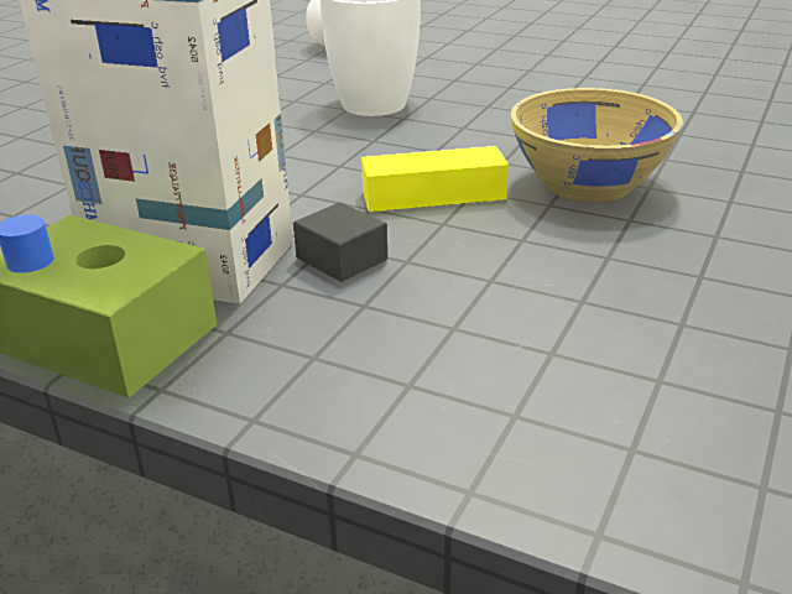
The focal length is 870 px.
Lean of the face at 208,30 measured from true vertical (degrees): 1°
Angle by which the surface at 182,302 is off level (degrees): 90°
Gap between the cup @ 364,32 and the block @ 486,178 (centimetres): 10.3 cm
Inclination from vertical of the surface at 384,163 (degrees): 90°
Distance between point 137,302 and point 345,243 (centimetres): 9.8 cm
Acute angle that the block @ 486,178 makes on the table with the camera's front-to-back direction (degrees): 82°
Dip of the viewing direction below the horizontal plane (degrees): 32°
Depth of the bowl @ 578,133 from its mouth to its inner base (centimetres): 3.4 cm
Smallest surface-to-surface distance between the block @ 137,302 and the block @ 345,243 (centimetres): 5.6 cm
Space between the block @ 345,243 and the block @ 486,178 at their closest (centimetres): 2.9 cm
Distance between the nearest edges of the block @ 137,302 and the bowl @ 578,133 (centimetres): 17.2 cm
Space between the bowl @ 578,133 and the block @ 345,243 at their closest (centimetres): 8.9 cm
